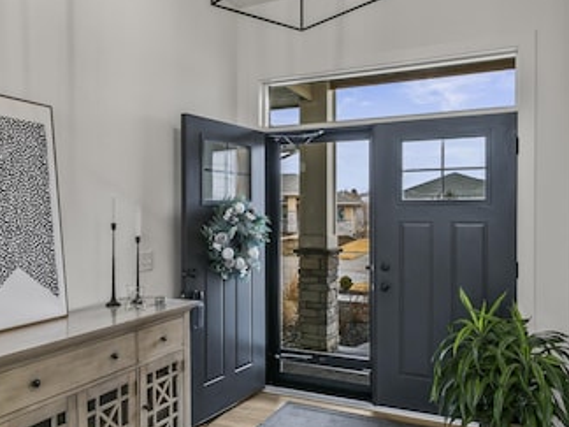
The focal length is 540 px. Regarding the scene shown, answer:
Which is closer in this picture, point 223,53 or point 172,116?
point 172,116

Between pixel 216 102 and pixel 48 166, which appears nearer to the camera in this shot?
pixel 48 166

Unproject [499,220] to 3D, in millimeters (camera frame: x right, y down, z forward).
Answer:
(1444, 54, 3665)

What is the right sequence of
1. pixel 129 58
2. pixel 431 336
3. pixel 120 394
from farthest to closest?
1. pixel 431 336
2. pixel 129 58
3. pixel 120 394

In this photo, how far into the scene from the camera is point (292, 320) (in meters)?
4.82

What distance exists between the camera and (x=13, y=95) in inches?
98.7

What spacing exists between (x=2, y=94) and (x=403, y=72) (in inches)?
109

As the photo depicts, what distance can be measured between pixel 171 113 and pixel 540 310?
277 centimetres

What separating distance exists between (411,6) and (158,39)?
1832 mm

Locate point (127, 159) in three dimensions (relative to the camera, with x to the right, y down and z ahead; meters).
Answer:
(-0.95, -0.32, 3.22)

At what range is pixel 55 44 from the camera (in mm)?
2754

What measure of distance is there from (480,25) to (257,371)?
3033mm

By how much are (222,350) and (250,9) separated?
9.18ft

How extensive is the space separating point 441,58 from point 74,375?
3.16 meters

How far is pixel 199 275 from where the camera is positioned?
11.9 ft

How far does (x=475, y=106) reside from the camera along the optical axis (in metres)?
3.83

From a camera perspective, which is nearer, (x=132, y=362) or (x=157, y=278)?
(x=132, y=362)

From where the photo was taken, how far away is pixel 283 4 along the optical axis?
174 inches

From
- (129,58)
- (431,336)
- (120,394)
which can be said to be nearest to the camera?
(120,394)

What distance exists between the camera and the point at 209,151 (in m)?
3.78

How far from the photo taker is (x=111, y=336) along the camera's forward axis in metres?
2.41

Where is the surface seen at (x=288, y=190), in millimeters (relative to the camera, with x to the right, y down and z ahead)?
(31, -192, 4682)

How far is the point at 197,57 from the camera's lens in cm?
396
